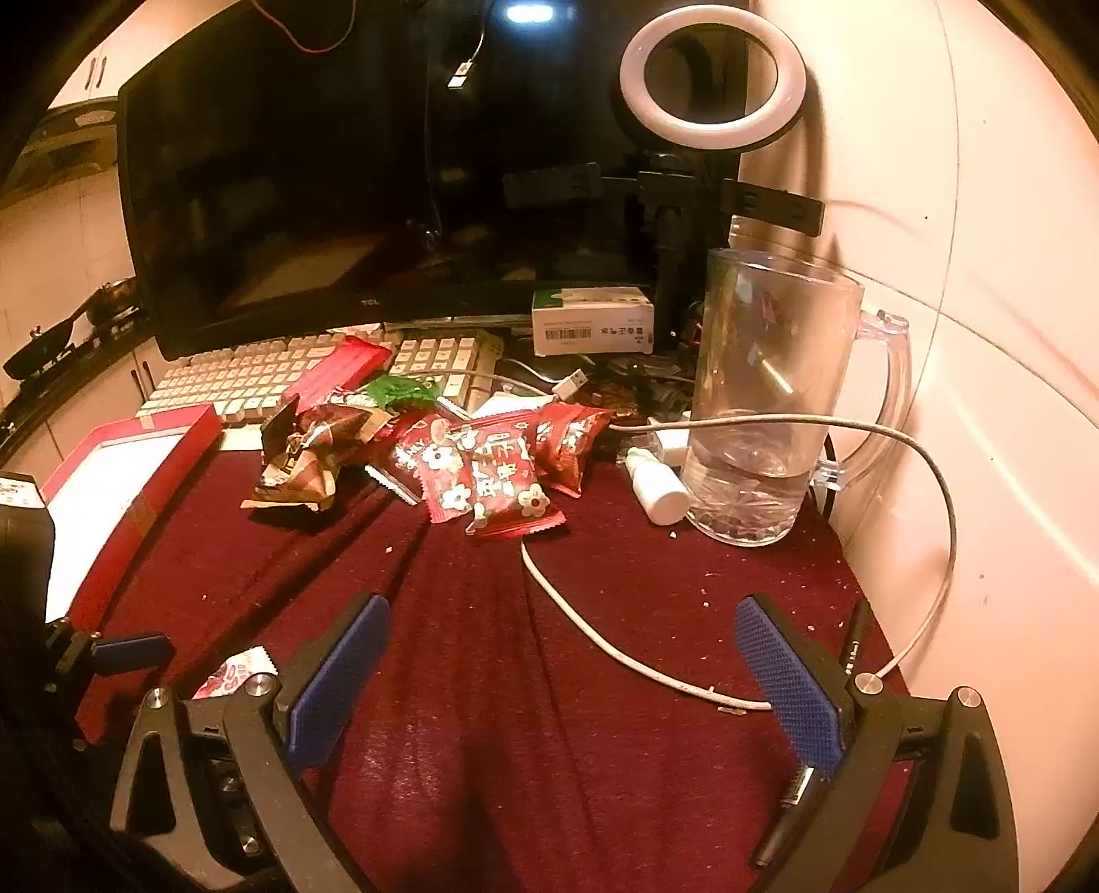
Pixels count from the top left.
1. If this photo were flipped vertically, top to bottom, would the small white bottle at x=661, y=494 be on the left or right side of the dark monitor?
right
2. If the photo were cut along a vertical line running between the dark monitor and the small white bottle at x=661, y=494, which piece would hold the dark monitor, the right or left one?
left
